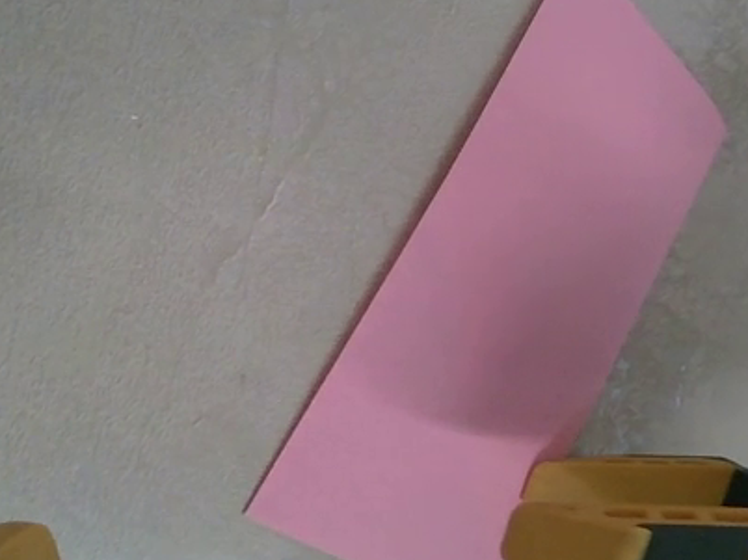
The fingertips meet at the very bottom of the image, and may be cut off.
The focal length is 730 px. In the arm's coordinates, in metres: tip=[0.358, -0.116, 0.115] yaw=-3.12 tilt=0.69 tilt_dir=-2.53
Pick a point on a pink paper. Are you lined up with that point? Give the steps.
Pink paper: pixel (467, 378)
Going straight down, the gripper lands at: (170, 391)
Offset right in the image ≈ 0.091 m
Offset up in the image ≈ -0.007 m
Image right, in the arm's axes = (cos(yaw), sin(yaw)) = (cos(-3.12), sin(-3.12)) = (-1.000, -0.022)
Image up, in the arm's axes = (-sin(yaw), cos(yaw)) = (0.022, -1.000)
Move = offset right * image right + offset up * image up = 0.091 * (-1.000, -0.022) + (-0.007) * (0.022, -1.000) = (-0.091, 0.005) m
Target = tip + move = (0.358, -0.116) + (-0.091, 0.005) = (0.267, -0.111) m
Length of the move = sqrt((-0.091)^2 + 0.005^2) = 0.091 m
Lined up (within 0.02 m)? 0.091 >= 0.02, so no
